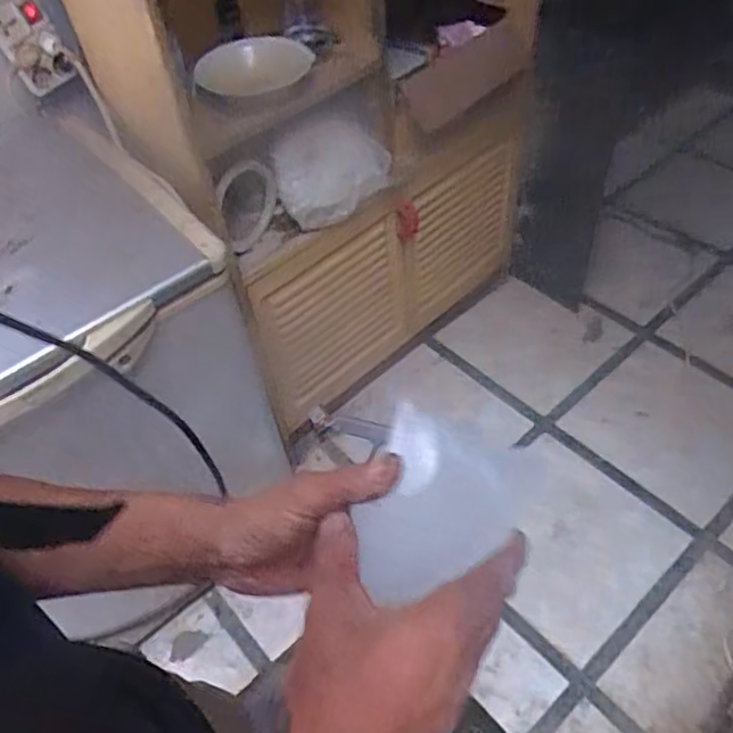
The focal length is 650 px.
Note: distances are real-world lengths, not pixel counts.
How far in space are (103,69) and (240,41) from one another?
239 mm

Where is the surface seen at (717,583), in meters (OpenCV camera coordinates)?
(0.713, 0.440, 1.330)

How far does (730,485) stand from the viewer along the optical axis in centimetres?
146.6

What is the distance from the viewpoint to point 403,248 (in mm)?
1525

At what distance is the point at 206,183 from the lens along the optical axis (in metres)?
1.069

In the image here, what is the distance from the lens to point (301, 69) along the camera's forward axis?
45.12 inches

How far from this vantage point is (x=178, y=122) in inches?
39.85

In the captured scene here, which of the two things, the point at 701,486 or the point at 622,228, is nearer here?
the point at 701,486

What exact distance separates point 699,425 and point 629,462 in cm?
20.0

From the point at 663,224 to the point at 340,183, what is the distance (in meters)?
1.216

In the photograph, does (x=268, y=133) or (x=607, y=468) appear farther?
(x=607, y=468)

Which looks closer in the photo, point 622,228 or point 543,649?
point 543,649

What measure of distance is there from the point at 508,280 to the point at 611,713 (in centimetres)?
113.2

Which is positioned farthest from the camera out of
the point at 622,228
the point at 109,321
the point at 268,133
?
the point at 622,228

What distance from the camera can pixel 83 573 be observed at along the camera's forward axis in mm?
402

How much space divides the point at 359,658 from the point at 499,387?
1466 mm

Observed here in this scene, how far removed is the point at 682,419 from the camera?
157.5 cm

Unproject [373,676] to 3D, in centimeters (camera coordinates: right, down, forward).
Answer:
(0.3, 13.8, 29.2)

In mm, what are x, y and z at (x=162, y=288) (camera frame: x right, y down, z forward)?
(-296, -113, 950)

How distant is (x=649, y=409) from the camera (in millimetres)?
1601

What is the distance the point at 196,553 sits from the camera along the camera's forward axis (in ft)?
1.259

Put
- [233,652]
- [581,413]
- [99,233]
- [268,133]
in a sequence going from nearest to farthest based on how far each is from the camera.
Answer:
1. [99,233]
2. [268,133]
3. [233,652]
4. [581,413]

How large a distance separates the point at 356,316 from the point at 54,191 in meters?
0.694
